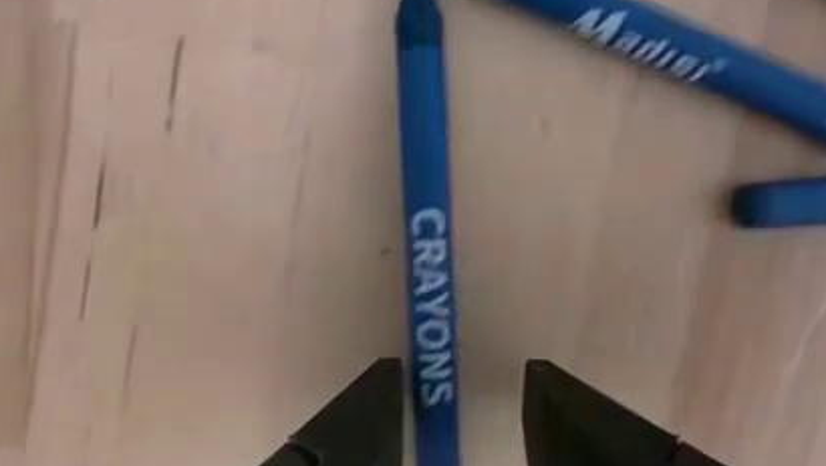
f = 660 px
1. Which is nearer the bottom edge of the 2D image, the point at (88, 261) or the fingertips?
the fingertips
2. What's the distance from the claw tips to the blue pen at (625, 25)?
0.061 meters
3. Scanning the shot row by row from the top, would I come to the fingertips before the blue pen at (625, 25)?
no
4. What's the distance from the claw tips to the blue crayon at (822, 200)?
0.063 meters
